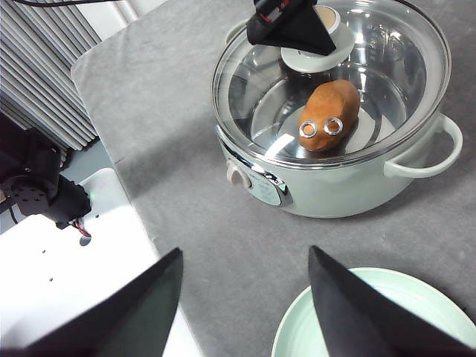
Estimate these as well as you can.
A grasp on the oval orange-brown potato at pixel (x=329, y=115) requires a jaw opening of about 61 millimetres.
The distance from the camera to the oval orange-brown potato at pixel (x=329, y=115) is 366 millimetres.
